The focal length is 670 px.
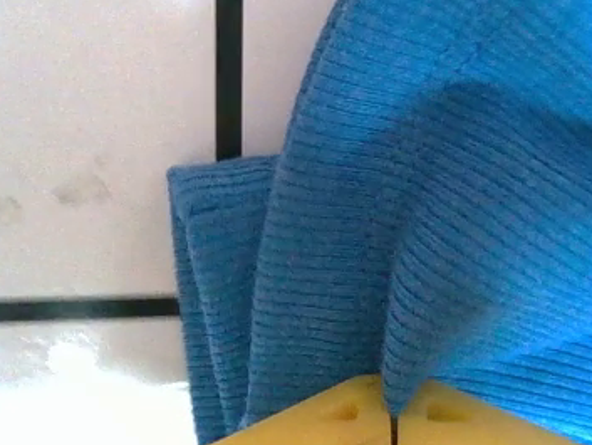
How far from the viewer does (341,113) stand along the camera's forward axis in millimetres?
90

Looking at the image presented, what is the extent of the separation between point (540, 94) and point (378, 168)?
0.081 ft

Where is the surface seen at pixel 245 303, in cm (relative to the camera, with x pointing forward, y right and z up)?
(10.1, -0.7, -1.2)

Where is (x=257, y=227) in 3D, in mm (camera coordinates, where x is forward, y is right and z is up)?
(100, -5, -1)

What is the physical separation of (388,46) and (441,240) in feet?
0.089

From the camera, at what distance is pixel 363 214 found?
0.093m

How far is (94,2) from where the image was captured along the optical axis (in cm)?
9.3

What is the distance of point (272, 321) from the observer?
96 millimetres

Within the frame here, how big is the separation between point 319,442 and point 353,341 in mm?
22

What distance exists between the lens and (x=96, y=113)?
0.320ft

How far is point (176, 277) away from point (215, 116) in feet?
0.083

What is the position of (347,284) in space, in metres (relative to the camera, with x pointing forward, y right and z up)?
(0.094, 0.007, -0.009)

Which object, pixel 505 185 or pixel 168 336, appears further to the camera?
pixel 168 336

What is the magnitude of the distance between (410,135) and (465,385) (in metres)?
0.037

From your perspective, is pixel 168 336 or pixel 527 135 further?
pixel 168 336

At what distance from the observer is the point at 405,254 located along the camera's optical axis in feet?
0.295

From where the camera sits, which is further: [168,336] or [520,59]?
[168,336]

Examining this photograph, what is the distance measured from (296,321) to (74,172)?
3.9cm

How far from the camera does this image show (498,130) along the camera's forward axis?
8.8cm

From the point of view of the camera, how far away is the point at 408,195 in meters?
0.091

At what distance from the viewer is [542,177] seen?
0.280ft
